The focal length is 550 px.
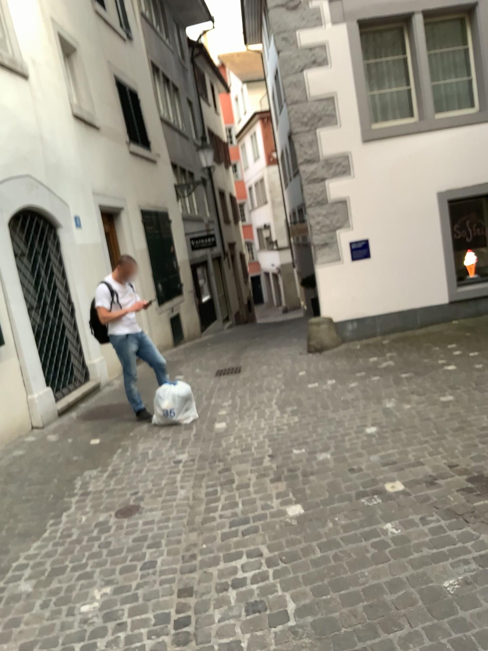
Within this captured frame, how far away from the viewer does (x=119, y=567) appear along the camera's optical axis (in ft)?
9.46

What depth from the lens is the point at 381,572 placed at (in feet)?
7.86

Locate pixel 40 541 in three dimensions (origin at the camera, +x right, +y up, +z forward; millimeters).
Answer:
(-1224, -1305, 3291)

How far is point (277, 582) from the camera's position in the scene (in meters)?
2.50

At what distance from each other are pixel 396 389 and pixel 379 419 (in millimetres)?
781

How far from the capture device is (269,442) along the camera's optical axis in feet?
14.1

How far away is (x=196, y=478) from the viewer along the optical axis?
153 inches

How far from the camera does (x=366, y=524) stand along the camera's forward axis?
2799 mm

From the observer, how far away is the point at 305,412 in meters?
4.86

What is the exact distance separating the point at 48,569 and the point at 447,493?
85.7 inches

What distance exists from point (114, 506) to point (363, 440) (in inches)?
69.7

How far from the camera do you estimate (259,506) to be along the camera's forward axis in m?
3.25

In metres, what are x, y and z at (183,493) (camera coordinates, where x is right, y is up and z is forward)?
(-0.41, -1.13, 3.65)

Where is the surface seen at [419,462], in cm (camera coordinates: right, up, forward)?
(106, -85, 334)

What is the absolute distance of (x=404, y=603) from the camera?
2180 mm
